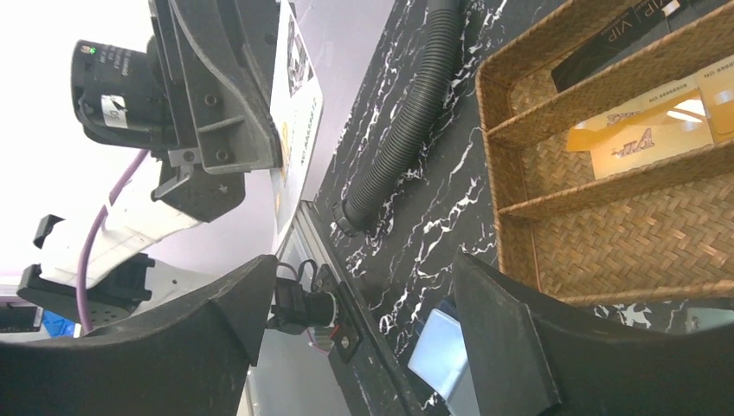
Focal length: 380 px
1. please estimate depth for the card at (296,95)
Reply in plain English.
Measured from the camera, the card at (296,95) is 5.0in away.
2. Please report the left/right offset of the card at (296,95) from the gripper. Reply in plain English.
The lateral move that lines the hand up with the card at (296,95) is 0.9in to the left.
